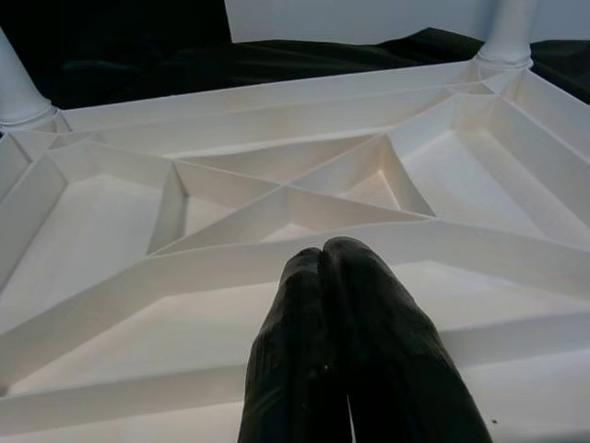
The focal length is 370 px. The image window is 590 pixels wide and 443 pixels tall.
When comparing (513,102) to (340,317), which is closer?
(340,317)

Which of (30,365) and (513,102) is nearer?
(30,365)

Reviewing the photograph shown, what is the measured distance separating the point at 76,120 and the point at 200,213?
0.565 ft

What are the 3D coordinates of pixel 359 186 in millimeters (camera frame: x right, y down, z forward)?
(44, -20, 258)

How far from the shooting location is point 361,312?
6.5 centimetres

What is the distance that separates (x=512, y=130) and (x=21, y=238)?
1.101 feet

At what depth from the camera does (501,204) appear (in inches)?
8.99

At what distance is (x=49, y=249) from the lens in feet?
0.74

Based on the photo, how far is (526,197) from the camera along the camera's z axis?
0.23 m

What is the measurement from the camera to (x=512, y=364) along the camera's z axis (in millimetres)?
151

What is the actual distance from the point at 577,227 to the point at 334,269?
0.654 ft

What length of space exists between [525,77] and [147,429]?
1.110 feet

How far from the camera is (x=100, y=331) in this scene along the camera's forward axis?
17.5 centimetres

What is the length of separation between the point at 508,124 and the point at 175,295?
0.26m

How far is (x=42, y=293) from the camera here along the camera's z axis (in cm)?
19.6

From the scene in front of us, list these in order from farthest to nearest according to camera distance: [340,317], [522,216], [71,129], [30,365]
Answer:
[71,129], [522,216], [30,365], [340,317]

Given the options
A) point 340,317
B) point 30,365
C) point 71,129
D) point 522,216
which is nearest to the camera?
point 340,317

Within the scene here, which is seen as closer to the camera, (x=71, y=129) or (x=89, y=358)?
(x=89, y=358)

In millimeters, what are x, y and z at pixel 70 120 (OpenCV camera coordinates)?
(-195, -82, 324)

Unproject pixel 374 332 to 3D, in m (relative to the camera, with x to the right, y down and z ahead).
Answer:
(0.013, 0.019, 0.061)

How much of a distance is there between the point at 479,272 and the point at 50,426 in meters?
0.20

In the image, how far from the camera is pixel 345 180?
251 millimetres

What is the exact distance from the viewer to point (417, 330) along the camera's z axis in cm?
6.2
